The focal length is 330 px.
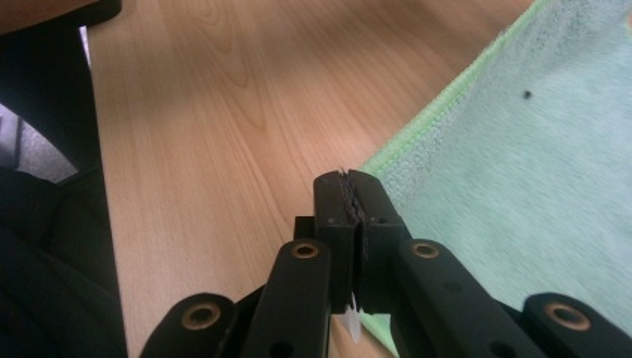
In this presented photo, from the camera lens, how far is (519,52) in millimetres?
191

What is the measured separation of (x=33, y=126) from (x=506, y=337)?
0.440 m

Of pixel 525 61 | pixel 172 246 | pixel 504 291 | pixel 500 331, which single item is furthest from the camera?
pixel 525 61

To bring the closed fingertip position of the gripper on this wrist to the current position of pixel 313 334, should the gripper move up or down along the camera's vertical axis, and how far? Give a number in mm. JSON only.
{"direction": "down", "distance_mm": 17}

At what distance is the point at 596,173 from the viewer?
0.552 ft

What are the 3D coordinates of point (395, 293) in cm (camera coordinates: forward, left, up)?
(7.3, -1.8, -2.6)

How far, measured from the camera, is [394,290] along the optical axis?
73 mm

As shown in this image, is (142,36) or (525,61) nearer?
(525,61)

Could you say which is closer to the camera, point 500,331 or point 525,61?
point 500,331

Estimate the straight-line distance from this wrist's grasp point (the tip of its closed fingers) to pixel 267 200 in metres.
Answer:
0.073

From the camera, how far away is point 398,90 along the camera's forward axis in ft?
0.677

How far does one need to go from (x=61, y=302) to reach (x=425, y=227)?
19.2cm

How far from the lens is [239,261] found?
16.2 centimetres

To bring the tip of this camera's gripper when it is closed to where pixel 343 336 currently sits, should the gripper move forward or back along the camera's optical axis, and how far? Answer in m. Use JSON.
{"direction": "forward", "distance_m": 0.018}

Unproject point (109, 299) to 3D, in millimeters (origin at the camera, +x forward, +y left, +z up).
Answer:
(172, 110, -65)

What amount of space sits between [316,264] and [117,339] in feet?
0.483

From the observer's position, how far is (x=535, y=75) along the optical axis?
0.198 m

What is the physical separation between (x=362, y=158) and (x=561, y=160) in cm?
10.6

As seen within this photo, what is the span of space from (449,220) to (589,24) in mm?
169

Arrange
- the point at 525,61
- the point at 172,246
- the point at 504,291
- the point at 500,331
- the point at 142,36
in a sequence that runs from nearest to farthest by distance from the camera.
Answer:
the point at 500,331 → the point at 504,291 → the point at 172,246 → the point at 525,61 → the point at 142,36

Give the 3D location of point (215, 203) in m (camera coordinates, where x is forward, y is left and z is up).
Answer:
(0.178, 0.055, -0.014)

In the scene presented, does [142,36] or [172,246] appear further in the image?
[142,36]

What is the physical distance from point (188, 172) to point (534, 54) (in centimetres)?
22.0

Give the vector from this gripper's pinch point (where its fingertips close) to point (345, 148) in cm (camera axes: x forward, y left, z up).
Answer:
(7.6, -0.8, 2.4)

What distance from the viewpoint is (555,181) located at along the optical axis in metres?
0.168

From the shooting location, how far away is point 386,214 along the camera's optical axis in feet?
0.267

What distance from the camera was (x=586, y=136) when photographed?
0.586 ft
